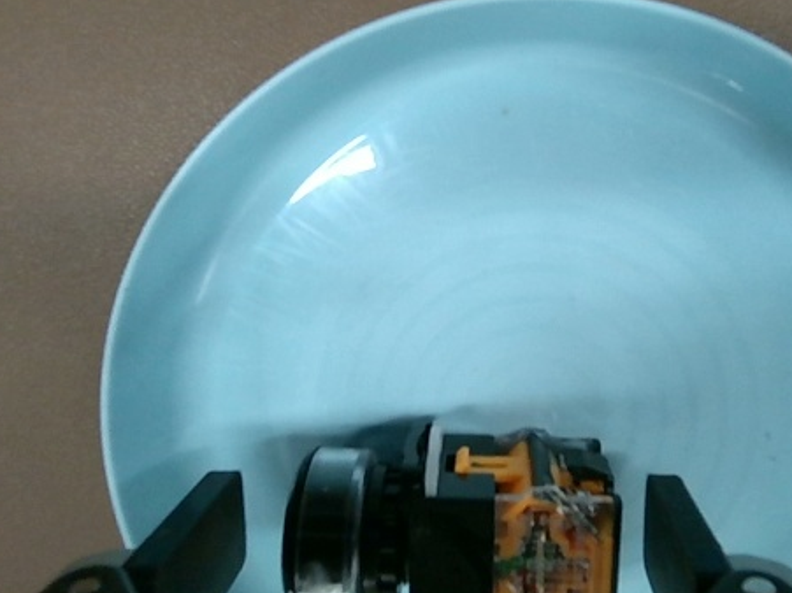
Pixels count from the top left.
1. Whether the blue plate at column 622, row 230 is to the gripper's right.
Yes
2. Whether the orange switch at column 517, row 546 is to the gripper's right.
Yes
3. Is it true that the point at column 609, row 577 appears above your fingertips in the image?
No.
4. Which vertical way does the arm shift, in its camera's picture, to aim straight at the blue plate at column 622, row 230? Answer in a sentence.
To point right at the blue plate at column 622, row 230, the image-frame shift for the gripper is up.
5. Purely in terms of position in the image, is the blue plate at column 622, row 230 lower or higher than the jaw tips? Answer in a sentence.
In the image, the blue plate at column 622, row 230 appears higher than the jaw tips.
